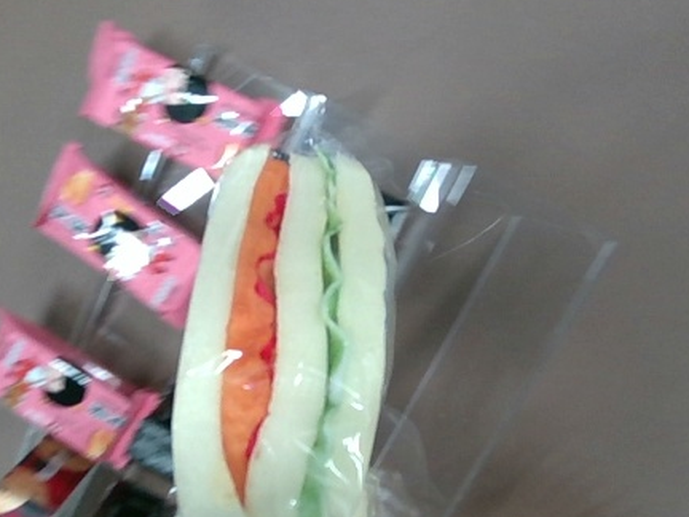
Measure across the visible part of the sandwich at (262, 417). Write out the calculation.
Actual size ≈ 4.4 cm
Edge pixels: (175, 403), (373, 436)
Size in the image = √((373 - 175)² + (436 - 403)²) = 201 px
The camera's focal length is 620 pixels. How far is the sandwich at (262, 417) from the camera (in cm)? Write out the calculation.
Distance = focal length × actual size / size in the image = 620 × 4.4 / 201 = 13.6 cm
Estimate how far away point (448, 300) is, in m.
0.432
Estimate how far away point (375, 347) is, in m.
0.144
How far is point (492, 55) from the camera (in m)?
0.399
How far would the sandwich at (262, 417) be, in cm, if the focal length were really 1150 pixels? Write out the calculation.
Distance = focal length × actual size / size in the image = 1150 × 4.4 / 201 = 25.2 cm
